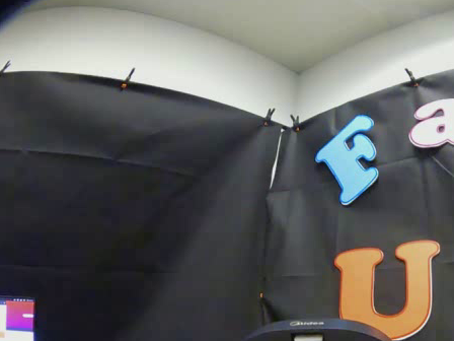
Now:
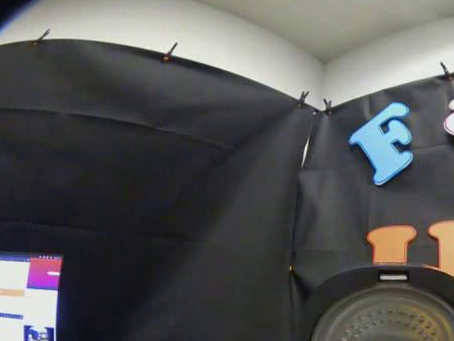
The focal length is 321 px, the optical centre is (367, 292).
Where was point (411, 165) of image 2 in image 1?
[377, 183]
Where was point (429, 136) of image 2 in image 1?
[394, 150]
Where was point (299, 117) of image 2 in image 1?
[266, 136]
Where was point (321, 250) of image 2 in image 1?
[291, 275]
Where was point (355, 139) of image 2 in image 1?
[321, 157]
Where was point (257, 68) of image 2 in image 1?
[228, 85]
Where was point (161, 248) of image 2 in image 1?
[132, 281]
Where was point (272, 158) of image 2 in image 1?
[238, 182]
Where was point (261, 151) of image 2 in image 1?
[227, 175]
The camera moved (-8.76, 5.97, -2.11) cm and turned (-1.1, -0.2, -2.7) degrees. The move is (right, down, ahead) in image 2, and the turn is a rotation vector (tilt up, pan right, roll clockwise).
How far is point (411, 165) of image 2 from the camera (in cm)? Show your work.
Same point in image 1: (377, 183)
Lens distortion: too large to triangulate
Depth by eye ~ 93.9 cm
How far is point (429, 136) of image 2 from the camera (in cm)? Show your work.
Same point in image 1: (394, 150)
Lens distortion: too large to triangulate
Depth by eye ~ 91.3 cm
